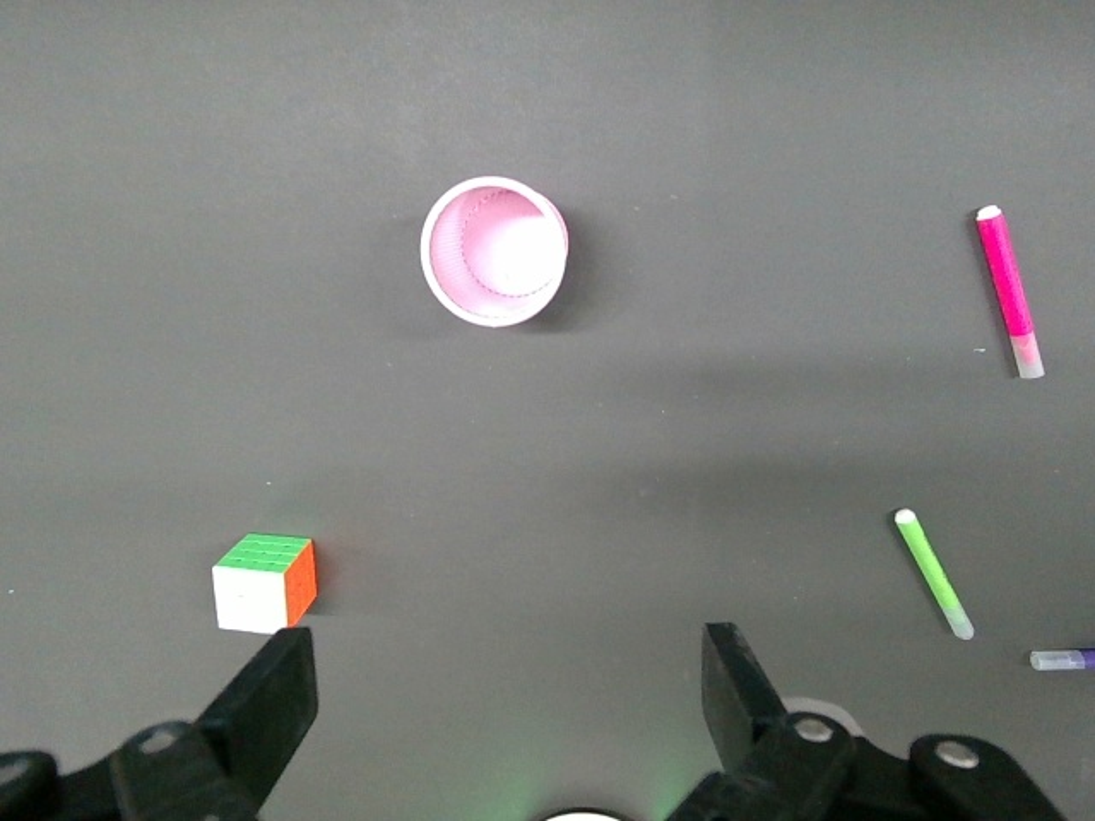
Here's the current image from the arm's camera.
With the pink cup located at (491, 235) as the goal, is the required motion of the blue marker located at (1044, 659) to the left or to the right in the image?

left

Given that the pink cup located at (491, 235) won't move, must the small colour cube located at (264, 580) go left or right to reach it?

right

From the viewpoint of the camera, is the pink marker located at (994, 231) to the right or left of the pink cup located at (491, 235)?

right

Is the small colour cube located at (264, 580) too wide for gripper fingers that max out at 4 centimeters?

Yes

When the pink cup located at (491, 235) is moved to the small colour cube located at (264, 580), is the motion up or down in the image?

down

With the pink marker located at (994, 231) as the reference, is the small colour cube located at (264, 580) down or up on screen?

down

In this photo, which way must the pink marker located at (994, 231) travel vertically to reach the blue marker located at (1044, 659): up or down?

down

